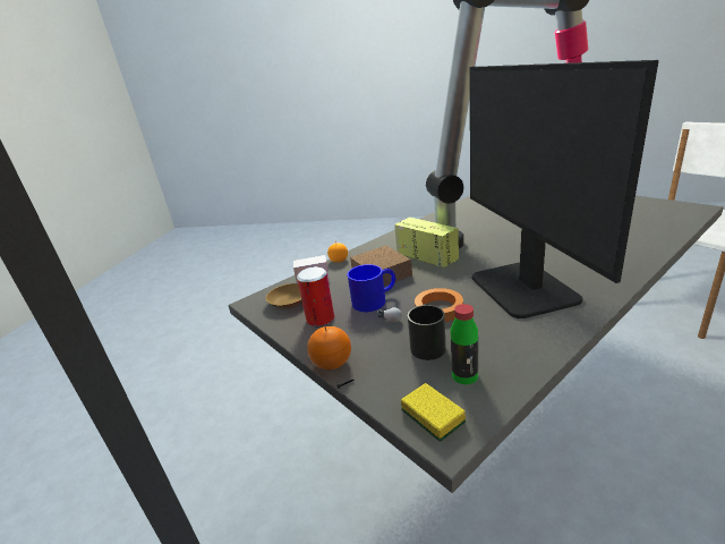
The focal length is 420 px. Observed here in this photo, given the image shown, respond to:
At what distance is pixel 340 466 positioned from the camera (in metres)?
1.53

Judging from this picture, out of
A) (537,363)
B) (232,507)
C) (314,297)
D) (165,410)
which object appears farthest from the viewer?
(165,410)

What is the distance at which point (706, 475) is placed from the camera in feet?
4.38

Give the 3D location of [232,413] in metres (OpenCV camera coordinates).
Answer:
(-0.568, 0.618, 1.841)

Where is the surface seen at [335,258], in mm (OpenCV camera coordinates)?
(-77, -38, 1215)

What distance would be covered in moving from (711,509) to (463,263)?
105.2 centimetres

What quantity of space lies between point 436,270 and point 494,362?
0.39 m

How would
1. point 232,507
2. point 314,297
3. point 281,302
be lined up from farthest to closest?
1. point 232,507
2. point 281,302
3. point 314,297

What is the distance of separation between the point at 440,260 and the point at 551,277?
0.907 ft

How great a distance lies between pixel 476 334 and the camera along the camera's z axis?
692mm

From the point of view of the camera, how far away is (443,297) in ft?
3.21

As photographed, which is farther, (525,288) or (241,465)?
(241,465)

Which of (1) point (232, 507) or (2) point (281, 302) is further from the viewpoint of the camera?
(1) point (232, 507)

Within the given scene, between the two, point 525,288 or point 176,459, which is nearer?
point 525,288

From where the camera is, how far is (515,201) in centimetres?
92.8

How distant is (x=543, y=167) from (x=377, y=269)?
1.359 feet

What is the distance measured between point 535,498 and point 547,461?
15.4 cm

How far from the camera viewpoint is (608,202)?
66.4cm

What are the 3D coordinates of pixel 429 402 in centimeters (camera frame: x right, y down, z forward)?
(10.7, 20.8, 66.9)

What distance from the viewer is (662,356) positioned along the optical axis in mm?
1827

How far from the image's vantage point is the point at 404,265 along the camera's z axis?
108.9 cm

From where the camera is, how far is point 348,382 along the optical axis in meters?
0.77

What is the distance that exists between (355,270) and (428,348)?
302mm
